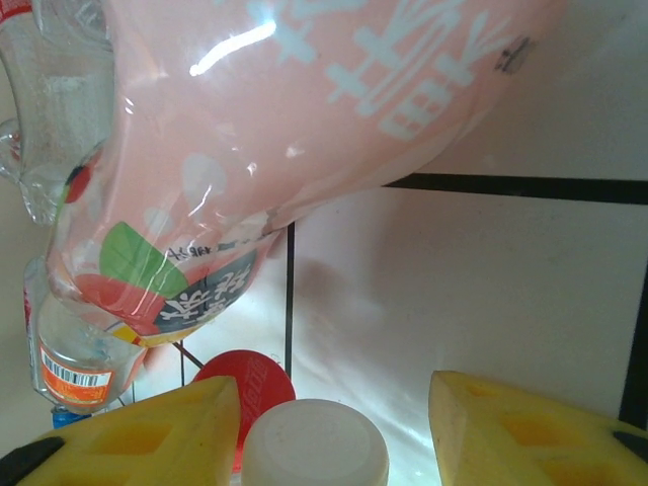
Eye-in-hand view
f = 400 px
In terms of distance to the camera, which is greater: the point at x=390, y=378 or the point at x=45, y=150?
the point at x=45, y=150
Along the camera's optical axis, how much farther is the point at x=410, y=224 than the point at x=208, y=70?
54 millimeters
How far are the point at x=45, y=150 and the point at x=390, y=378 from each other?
238 millimeters
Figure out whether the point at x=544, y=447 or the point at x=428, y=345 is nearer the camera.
the point at x=544, y=447
